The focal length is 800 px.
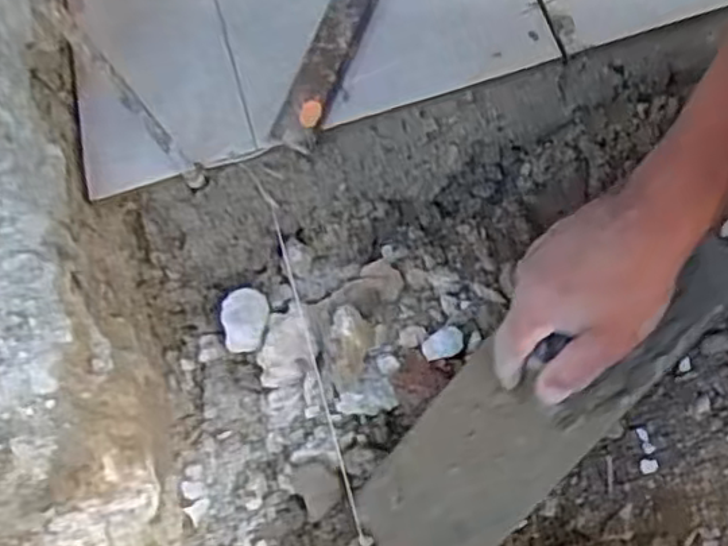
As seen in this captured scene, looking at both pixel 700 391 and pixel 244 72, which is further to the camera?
pixel 244 72

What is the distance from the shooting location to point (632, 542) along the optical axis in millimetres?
501

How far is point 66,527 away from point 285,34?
42.5 centimetres

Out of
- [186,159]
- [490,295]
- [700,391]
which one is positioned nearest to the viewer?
[700,391]

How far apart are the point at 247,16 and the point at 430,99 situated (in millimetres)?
193

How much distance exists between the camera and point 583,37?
63.3cm

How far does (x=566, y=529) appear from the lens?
532 millimetres

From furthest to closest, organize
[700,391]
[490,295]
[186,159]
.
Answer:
[186,159], [490,295], [700,391]

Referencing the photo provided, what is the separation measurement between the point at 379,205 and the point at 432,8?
180 mm

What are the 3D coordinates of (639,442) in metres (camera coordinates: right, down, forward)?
(0.190, 0.117, 0.525)

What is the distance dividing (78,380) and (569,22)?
1.495 feet

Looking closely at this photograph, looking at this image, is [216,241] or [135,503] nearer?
[135,503]

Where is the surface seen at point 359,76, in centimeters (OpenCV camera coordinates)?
(0.0, -15.9, 65.4)

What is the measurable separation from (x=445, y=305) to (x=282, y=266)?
132 mm

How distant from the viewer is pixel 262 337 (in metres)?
0.634

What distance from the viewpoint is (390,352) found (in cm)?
60.7

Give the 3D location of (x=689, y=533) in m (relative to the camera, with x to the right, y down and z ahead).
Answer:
(0.204, 0.163, 0.472)

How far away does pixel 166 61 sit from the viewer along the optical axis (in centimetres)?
71.7

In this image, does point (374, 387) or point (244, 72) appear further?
point (244, 72)

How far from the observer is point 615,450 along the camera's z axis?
0.532 metres

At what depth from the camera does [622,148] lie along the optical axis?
0.617 meters

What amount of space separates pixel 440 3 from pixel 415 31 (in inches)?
1.53

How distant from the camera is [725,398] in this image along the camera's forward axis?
0.505 m
